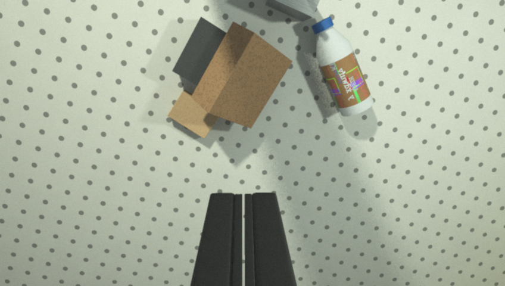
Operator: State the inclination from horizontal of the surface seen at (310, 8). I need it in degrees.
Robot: 0°
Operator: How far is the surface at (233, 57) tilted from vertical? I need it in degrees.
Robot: 40°
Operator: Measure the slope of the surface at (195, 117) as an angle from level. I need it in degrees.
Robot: 0°
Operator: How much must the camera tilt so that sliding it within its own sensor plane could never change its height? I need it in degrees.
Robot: 17°
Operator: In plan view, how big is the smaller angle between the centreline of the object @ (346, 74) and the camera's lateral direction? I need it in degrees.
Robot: 63°
